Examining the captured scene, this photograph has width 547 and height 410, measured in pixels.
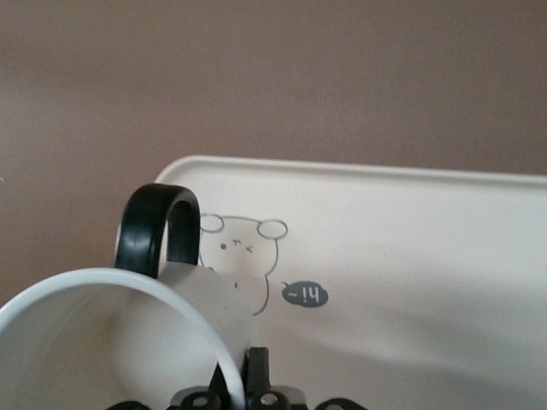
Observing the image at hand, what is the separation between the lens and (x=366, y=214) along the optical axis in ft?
0.757

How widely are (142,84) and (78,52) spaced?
0.057 meters

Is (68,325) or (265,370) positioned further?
(68,325)

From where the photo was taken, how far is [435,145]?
225 millimetres

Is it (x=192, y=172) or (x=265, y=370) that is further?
(x=192, y=172)

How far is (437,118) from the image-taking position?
8.85 inches

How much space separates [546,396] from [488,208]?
0.106 m

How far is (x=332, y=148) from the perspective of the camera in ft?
0.780

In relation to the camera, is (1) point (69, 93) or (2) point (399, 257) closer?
(2) point (399, 257)

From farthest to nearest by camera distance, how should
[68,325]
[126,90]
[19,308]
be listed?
[126,90] > [68,325] > [19,308]

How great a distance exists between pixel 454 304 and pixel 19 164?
1.016 ft

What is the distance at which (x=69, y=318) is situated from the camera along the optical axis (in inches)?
6.20

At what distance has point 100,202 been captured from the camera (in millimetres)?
272

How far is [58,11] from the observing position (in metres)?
0.282

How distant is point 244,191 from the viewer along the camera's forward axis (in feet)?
0.812

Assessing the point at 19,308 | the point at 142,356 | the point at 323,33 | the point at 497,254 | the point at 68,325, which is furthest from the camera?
the point at 323,33

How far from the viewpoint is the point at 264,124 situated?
0.812 feet

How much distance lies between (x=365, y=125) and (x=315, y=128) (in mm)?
30

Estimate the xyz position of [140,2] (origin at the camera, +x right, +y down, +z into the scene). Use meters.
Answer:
(-0.089, -0.136, 0.268)

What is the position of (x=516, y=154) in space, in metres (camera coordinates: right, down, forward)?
(0.132, -0.027, 0.215)

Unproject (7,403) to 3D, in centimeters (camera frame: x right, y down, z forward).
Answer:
(-9.9, 7.4, 14.2)

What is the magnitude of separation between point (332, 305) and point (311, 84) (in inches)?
5.28

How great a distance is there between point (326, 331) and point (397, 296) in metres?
0.047
